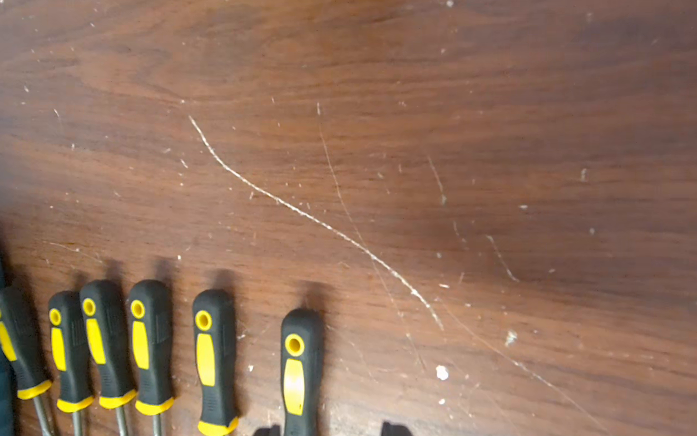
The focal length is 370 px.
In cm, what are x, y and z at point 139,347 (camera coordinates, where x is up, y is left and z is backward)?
(-6.0, 10.3, -17.1)

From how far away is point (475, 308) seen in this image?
0.146m

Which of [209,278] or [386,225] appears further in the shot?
[209,278]

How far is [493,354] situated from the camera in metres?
0.145

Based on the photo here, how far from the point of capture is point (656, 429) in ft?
0.436

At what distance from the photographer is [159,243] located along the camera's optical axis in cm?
18.3

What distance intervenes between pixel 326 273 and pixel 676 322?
0.119 metres

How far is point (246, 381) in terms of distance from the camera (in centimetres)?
17.1

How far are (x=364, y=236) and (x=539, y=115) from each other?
7.4cm

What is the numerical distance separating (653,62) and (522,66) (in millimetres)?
38

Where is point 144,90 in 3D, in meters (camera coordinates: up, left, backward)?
(0.061, 0.105, -0.185)

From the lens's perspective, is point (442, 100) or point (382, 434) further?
point (442, 100)

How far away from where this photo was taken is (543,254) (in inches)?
5.56

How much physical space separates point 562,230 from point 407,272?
55mm

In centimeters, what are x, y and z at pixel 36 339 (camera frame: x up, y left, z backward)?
(-6.9, 19.0, -20.6)

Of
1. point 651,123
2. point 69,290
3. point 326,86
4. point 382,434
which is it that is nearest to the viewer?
point 382,434

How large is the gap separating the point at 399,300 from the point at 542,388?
5.7cm

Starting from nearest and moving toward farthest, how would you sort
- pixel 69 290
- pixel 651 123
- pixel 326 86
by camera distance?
pixel 651 123, pixel 326 86, pixel 69 290

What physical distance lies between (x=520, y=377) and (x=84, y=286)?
0.205m

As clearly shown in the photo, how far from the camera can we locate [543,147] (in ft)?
0.463

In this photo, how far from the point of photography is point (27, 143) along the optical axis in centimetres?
20.8

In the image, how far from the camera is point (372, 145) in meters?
0.156
